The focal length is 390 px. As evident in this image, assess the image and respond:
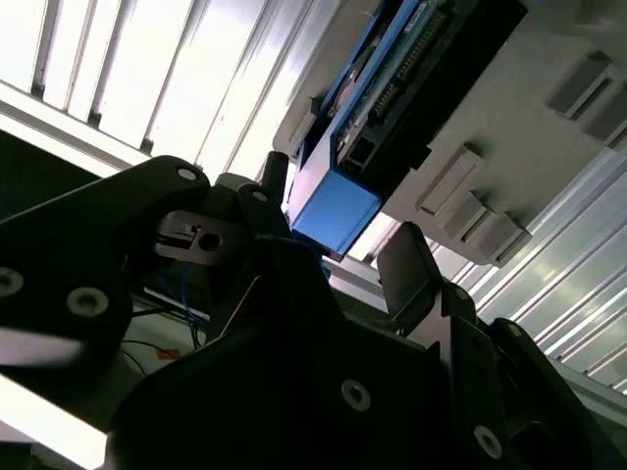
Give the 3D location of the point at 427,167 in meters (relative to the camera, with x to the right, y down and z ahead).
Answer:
(0.083, -0.049, 0.283)

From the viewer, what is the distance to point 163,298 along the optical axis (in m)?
1.190

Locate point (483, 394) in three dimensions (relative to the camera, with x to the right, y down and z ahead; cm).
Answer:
(3.4, 3.2, 7.8)

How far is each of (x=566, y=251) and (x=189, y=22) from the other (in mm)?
341

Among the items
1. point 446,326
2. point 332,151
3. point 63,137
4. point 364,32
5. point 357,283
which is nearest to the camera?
point 446,326

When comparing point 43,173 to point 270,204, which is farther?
point 43,173

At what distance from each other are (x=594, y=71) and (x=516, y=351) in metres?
0.217

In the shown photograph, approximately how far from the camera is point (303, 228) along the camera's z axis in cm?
13.9

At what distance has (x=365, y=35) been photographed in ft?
0.731

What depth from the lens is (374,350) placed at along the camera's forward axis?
8.4cm

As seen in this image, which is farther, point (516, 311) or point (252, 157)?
point (516, 311)

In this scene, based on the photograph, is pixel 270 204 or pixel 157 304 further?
pixel 157 304

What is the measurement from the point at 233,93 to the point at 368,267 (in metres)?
0.179

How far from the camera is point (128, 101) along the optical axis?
0.271 meters

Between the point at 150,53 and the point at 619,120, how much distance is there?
1.009 feet

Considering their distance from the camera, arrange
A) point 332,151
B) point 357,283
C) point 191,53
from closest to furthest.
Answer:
point 332,151
point 191,53
point 357,283

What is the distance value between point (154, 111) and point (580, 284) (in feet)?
1.257

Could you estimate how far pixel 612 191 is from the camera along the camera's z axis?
29.9 cm

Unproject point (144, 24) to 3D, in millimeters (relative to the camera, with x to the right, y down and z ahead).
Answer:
(-108, -135, 245)

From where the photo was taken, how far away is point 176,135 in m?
0.283

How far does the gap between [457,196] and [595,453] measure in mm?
223

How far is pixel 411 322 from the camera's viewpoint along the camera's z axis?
12.1 cm

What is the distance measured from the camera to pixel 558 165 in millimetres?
283
